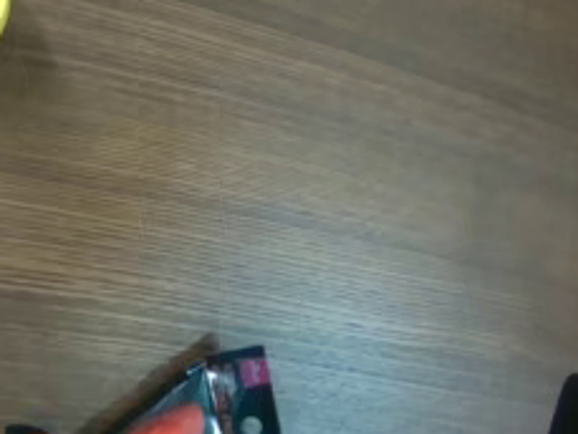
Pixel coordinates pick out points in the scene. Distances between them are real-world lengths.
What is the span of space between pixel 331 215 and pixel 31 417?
0.618 ft

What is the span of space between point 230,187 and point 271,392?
102mm

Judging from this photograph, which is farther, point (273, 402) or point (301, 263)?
point (301, 263)

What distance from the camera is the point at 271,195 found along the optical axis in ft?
1.421

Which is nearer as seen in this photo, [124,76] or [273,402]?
[124,76]

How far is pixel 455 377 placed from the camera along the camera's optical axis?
1.643ft

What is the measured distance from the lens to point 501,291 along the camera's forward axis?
52.2 cm

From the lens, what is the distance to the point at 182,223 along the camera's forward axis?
40.5 centimetres

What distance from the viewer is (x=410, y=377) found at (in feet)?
1.582

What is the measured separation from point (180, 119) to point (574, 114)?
28.2 centimetres

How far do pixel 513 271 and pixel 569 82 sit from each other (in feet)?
0.431

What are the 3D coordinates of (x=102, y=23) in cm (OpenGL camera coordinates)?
(-9.0, 9.3, -38.1)

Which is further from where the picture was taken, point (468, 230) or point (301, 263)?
point (468, 230)

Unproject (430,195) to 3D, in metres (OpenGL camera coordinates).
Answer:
(0.078, 0.014, -0.493)

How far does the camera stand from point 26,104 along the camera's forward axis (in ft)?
1.183

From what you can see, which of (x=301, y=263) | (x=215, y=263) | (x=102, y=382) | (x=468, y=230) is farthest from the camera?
(x=468, y=230)

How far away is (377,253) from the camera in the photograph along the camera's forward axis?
18.55 inches

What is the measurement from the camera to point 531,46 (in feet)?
1.775

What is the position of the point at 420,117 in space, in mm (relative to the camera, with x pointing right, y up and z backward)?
(73, 58, -490)

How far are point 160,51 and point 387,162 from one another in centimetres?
14.9

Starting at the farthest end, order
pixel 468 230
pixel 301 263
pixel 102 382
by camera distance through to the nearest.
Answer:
1. pixel 468 230
2. pixel 301 263
3. pixel 102 382

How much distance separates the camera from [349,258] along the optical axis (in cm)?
46.1

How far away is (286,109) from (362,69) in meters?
0.057
